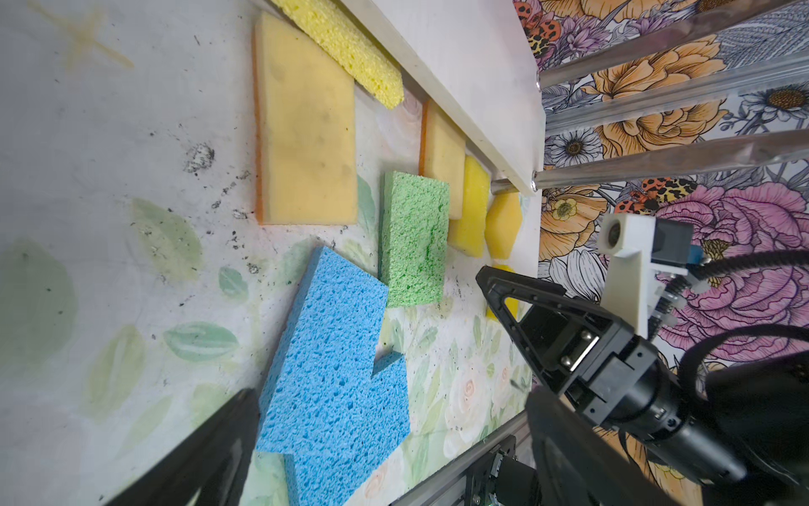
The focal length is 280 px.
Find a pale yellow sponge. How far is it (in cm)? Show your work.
Pixel: (464, 238)
Opposite edges: (464, 253), (474, 158)
Size in pixels = sqrt((474 - 464)^2 + (253 - 158)^2) = 96 px
Actual size ≈ 12.0 cm
Distance from the camera = focal length * actual size / size in pixels = 280 * 12.0 / 96 = 35.0 cm
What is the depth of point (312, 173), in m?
0.188
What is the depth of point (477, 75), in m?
0.282
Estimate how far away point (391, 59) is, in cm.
23.1
